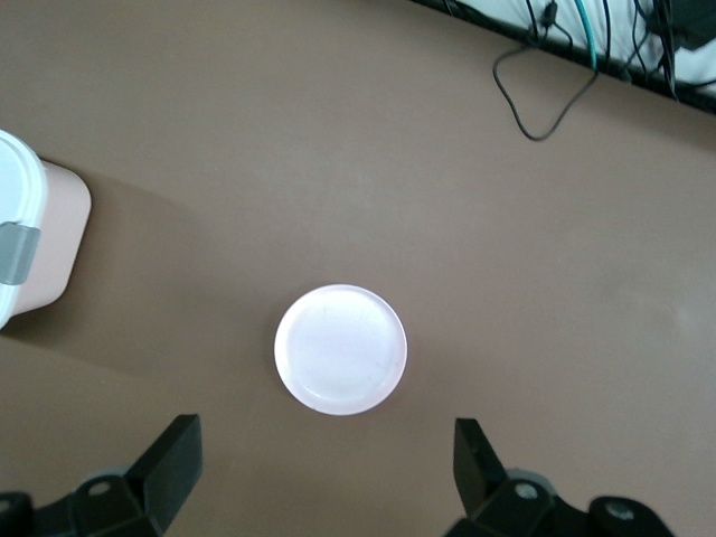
The 3D distance between pixel (304, 445) and pixel (562, 206) comes to 51.3 cm.
Measured from the camera, pixel (324, 264) is 62.0 cm away.
Pixel (170, 427) lies at a distance from pixel (324, 264) of about 48.8 cm.
From where the picture was taken, pixel (534, 76) is about 61.4 cm away.
The straight-line distance between pixel (74, 453) and pixel (534, 76) is 85.9 cm.
Along the camera's viewing axis, pixel (267, 354) is 62.5 cm out.
Measured from the camera, the closer of pixel (304, 445) and pixel (170, 427) is pixel (170, 427).
The depth at pixel (562, 206) is 62.5 cm.
